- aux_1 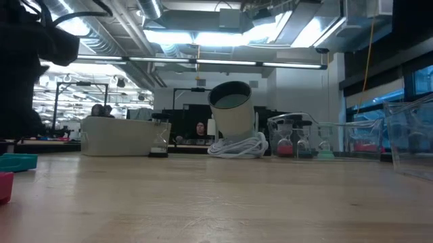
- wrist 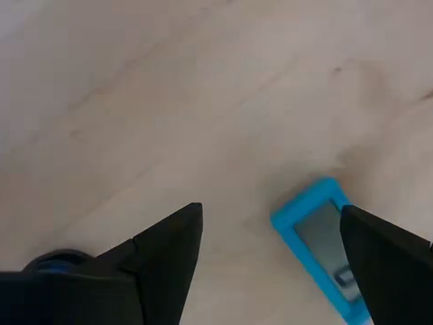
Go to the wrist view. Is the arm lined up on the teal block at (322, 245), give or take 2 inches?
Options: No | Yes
Yes
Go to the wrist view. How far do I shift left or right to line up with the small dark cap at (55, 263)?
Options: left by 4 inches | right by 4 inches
left by 4 inches
